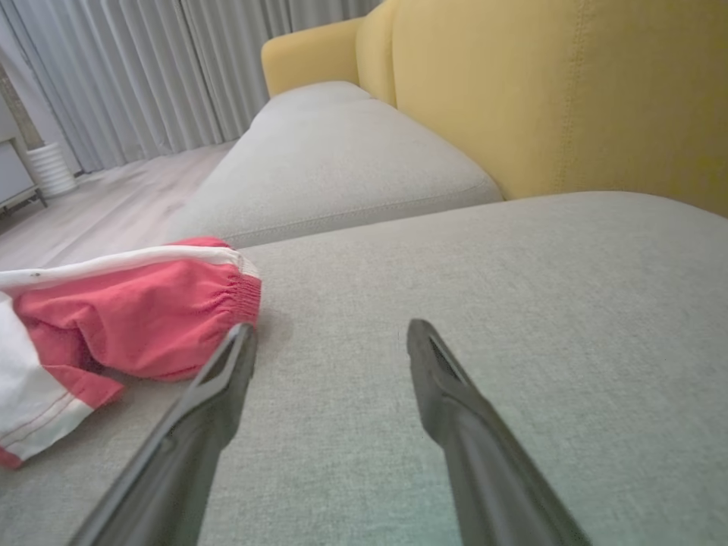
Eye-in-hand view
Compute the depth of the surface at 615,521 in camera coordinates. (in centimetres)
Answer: 13.4
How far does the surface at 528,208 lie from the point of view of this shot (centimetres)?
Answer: 39.1
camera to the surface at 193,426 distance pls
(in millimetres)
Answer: 69
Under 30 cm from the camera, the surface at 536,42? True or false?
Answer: false
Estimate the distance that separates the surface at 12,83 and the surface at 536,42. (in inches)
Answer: 156.9
